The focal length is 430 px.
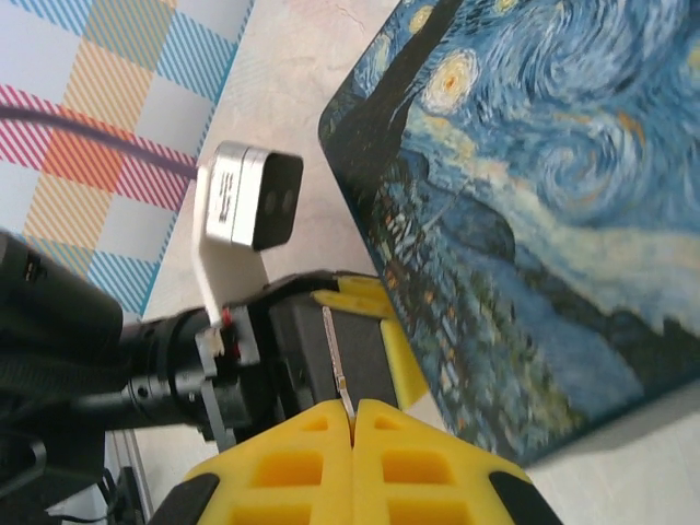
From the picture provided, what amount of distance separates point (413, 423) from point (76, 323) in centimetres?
15.6

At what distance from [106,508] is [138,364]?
0.404 meters

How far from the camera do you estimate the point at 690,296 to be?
0.084 metres

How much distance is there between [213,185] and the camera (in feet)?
0.574

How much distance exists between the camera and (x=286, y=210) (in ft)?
0.660

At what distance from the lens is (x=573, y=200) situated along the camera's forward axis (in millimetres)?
106

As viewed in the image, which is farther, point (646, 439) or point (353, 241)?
point (353, 241)

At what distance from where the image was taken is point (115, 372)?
19.7 cm

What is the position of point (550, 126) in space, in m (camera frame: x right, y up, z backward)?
(0.056, 0.037, -0.115)

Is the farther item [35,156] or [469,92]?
[35,156]

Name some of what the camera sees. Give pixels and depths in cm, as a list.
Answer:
- key (336, 352): 15.9 cm

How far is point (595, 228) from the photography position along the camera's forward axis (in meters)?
0.101

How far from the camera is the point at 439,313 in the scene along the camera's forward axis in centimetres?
13.1

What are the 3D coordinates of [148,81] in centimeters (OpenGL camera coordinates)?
(-26.9, 24.9, -58.2)

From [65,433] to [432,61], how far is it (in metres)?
0.240

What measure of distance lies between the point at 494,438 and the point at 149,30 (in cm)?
64.9

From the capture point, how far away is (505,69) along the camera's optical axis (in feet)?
0.431

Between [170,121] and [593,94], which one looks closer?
[593,94]
